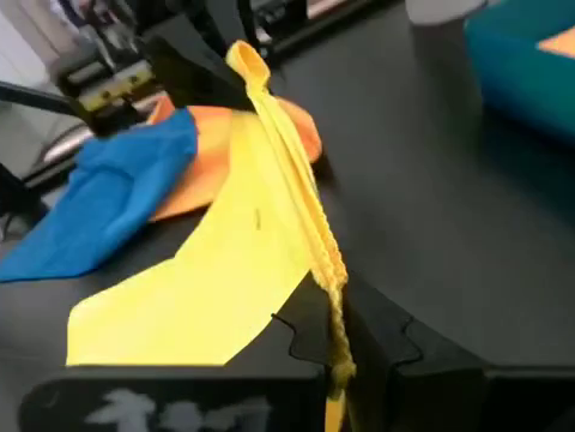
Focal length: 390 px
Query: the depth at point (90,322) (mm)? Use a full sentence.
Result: The depth of point (90,322) is 285 millimeters.
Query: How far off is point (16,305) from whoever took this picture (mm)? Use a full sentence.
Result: Looking through the camera, point (16,305) is about 356 millimeters away.
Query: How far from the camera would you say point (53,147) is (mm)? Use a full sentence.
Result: The camera sees point (53,147) at a depth of 603 millimeters.
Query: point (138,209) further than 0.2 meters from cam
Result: yes
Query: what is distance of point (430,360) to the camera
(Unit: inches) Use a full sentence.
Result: Point (430,360) lies at roughly 2.3 inches from the camera.
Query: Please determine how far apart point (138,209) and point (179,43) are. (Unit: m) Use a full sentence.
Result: A straight line from point (138,209) to point (179,43) would be 0.179 meters long.
